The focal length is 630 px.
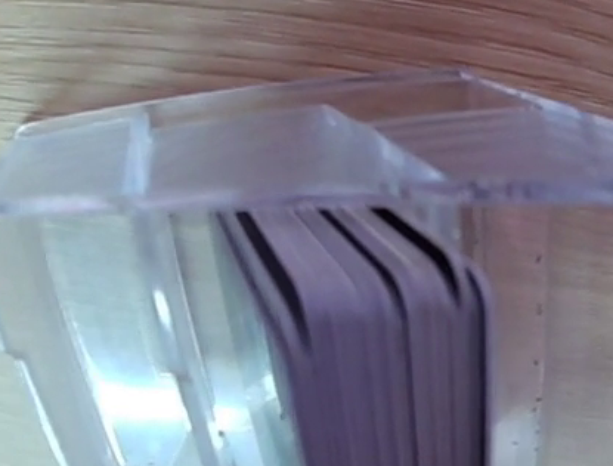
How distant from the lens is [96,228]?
126 millimetres

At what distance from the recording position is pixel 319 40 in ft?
0.352

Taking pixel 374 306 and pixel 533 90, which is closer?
pixel 374 306

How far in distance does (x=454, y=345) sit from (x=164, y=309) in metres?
0.077

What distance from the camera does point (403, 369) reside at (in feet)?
0.234

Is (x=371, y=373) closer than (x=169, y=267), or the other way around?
(x=371, y=373)

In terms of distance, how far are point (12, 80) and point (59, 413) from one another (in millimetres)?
84

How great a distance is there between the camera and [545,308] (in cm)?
12.2

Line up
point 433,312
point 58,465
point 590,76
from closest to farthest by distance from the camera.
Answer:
point 433,312 → point 590,76 → point 58,465

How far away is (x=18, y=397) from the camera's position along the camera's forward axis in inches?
5.82

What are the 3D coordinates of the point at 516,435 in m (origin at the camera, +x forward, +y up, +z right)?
(0.135, -0.048, 0.048)

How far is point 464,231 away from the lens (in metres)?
0.117

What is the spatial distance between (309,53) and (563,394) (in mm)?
92

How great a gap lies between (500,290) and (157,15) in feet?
0.282

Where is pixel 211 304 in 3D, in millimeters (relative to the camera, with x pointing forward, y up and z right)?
(129, -15, -20)

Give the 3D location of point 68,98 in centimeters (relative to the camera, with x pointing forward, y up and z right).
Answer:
(11.6, 2.7, -4.9)

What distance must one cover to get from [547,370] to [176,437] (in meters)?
0.089

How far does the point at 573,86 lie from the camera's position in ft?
0.343

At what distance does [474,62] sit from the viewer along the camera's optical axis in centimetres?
10.5

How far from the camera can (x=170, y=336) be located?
5.26 inches

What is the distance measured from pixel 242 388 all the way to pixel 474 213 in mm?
64

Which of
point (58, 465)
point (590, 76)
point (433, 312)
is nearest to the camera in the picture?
point (433, 312)

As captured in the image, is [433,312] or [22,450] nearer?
[433,312]
